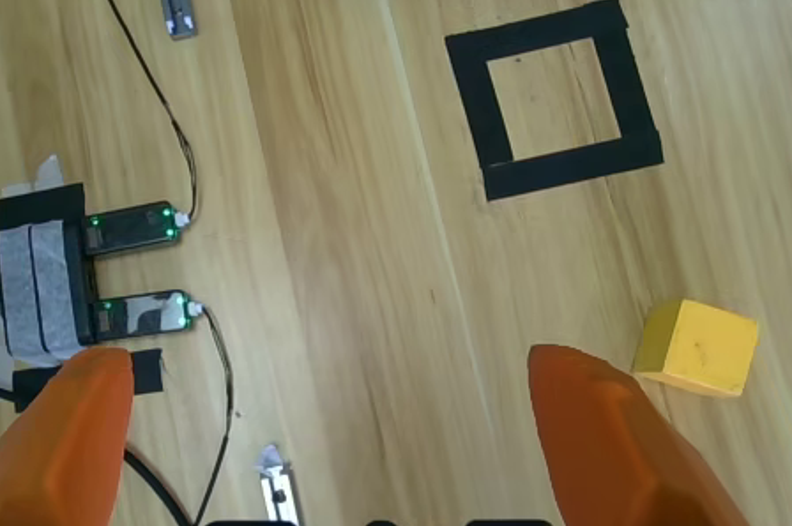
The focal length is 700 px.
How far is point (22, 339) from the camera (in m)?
0.39
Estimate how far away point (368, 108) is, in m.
0.40
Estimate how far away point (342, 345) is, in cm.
39.3
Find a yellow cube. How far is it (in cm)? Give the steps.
Pixel: (699, 345)
Edge pixels: (685, 387), (710, 306)
Apparent size = √((710 − 685)² + (387 − 306)²) = 85 px
Real size ≈ 4.3 cm
Distance = focal length × real size ÷ apparent size = 700 × 4.3 ÷ 85 = 35.4 cm
